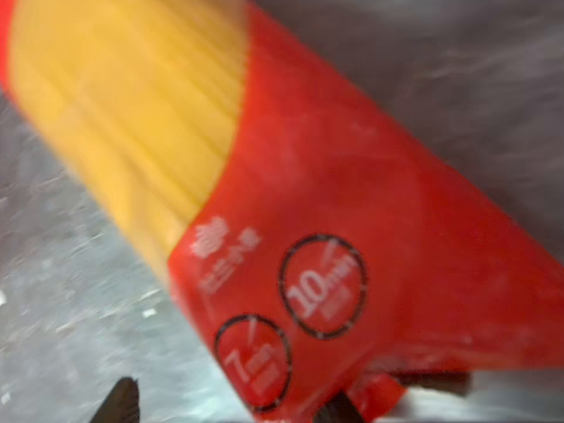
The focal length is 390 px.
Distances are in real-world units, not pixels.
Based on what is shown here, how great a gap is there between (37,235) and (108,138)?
11.3 centimetres

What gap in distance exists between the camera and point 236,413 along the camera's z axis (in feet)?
0.499

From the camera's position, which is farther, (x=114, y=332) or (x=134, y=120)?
(x=114, y=332)

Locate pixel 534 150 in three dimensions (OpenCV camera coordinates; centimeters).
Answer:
(5.5, -1.4, 9.9)

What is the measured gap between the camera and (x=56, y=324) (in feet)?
0.637

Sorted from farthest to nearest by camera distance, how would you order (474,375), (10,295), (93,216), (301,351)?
(10,295), (93,216), (474,375), (301,351)

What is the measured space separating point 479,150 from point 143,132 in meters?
0.085

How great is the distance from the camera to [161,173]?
102mm

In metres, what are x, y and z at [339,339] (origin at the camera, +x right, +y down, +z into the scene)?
(0.011, 0.024, 0.087)

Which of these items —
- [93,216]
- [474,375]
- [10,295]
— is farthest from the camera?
[10,295]

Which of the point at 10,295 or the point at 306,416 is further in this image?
the point at 10,295

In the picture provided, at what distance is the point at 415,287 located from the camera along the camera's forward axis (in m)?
0.085

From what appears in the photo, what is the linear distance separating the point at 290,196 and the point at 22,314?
0.198m

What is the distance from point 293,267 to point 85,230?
0.124 meters

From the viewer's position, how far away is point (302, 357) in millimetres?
88

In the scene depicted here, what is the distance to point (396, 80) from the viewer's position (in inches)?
4.20

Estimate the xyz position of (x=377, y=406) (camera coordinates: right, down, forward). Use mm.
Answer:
(20, 41, 99)

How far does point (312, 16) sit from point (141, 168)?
6.3 cm

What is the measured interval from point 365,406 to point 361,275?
3.0cm

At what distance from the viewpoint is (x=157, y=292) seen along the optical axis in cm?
15.8

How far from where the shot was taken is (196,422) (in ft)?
0.532

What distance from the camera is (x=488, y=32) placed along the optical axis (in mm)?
97

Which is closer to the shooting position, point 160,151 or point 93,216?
point 160,151
